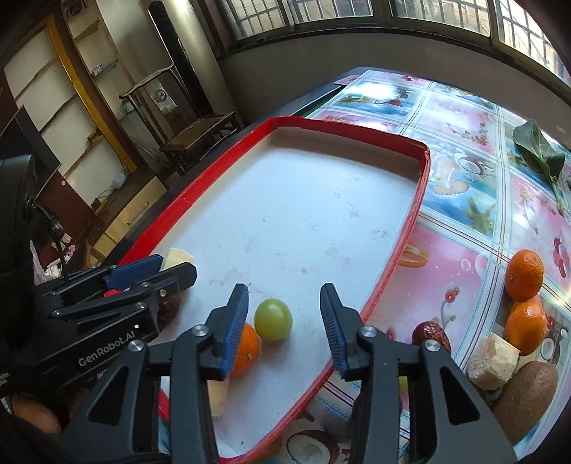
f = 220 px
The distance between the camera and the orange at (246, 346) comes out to one hundred four millimetres.
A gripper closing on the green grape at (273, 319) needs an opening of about twenty-three millimetres.
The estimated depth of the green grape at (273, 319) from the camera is one hundred seventeen millimetres.
